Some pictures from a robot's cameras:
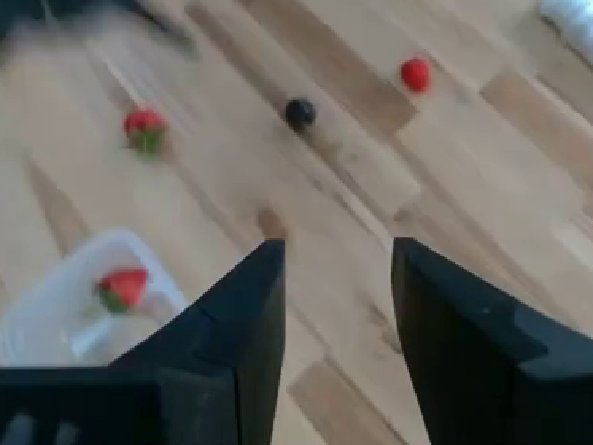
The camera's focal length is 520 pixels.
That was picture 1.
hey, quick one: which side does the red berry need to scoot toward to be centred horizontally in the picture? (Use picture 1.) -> Left
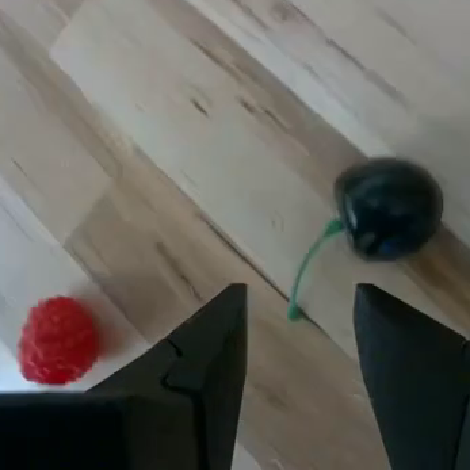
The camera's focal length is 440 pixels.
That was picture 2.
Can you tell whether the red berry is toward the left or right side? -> Left
